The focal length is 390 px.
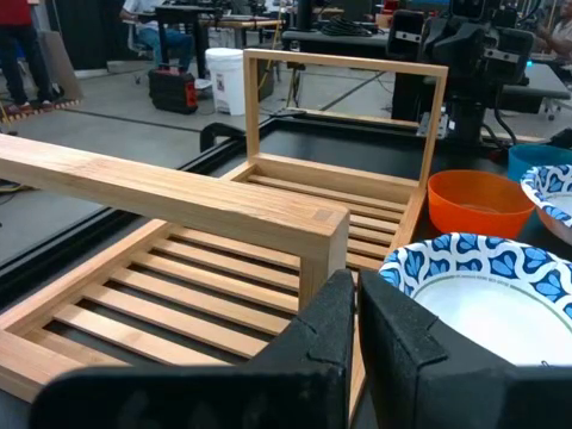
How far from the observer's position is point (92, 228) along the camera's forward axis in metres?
0.418

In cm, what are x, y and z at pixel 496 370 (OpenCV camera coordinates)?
(2.1, 1.5, 3.6)

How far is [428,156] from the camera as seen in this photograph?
0.451 meters

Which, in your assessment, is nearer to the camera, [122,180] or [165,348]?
[122,180]

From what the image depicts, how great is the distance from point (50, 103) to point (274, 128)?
409.9cm

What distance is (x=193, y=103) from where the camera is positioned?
4.012 meters

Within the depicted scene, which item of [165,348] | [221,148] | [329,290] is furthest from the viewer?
[221,148]

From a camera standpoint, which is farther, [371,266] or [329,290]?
[371,266]

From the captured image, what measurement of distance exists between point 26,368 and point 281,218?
216 mm

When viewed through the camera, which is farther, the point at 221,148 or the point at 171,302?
the point at 221,148

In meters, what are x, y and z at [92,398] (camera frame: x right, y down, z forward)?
(-0.018, 0.017, 0.037)

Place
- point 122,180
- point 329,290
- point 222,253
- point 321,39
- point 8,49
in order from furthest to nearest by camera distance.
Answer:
point 8,49
point 321,39
point 222,253
point 122,180
point 329,290

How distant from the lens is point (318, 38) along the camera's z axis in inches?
43.35

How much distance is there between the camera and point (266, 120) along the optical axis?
769 millimetres

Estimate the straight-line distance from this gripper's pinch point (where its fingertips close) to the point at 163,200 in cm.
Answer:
7.7

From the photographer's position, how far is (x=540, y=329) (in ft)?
0.925

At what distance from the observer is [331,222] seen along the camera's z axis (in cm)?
13.4

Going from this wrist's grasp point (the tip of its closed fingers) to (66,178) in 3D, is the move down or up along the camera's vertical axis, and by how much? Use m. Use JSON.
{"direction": "up", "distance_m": 0.034}

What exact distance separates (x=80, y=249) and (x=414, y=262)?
1.054 feet

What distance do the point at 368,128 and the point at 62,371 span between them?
637 mm

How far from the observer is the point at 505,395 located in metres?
0.034

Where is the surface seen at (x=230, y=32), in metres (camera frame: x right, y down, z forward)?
(-0.667, -2.225, 4.803)

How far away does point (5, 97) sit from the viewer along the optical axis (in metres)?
3.847

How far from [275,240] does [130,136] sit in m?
3.537

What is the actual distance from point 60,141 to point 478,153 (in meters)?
3.397

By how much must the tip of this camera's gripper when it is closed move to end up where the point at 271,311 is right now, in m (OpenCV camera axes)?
(-0.032, 0.061, 0.216)

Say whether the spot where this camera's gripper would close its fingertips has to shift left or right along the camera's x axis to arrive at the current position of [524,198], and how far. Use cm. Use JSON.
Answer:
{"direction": "right", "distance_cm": 25.3}
